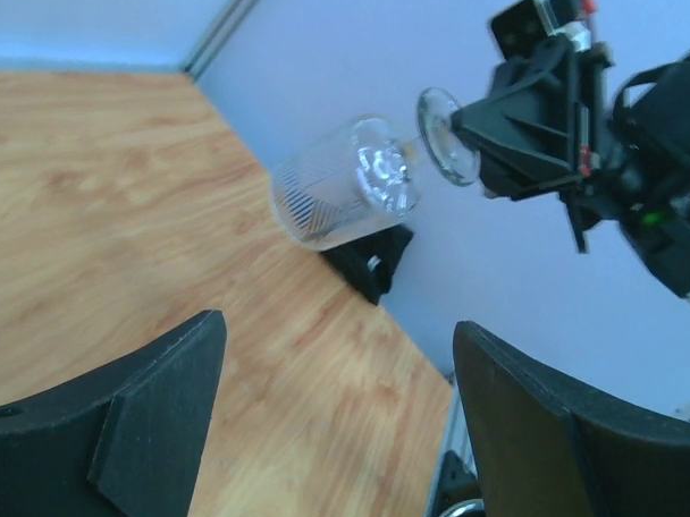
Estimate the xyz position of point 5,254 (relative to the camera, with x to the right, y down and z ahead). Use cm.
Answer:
(-28.9, -0.3, 40.9)

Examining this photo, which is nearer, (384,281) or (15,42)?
(15,42)

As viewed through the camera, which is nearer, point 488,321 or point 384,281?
point 384,281

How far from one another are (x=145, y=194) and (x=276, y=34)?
0.401 m

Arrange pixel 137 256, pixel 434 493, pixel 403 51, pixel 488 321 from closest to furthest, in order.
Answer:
pixel 137 256 < pixel 434 493 < pixel 403 51 < pixel 488 321

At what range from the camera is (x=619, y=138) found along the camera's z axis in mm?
353

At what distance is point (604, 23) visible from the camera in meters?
0.661

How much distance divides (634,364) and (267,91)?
30.54 inches

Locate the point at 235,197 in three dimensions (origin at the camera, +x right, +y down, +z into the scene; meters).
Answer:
(-0.159, -0.088, 0.713)

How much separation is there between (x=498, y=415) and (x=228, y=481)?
1.294ft

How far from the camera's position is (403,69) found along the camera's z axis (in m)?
0.777

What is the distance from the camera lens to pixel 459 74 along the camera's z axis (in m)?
0.756

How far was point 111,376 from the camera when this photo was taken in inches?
3.57

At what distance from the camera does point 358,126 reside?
0.274 metres

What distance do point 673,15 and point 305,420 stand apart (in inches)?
27.16

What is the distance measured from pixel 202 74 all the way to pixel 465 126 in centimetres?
73.6

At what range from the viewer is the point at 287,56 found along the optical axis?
825 mm

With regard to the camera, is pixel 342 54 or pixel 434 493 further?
pixel 342 54

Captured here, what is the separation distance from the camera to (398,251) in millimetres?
834

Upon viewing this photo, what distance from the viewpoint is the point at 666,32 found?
2.109 ft

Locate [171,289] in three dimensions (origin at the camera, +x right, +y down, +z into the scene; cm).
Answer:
(-18.5, 3.3, 52.1)

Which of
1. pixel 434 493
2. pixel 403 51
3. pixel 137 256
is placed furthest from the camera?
pixel 403 51

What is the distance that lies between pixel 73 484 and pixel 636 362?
0.918m
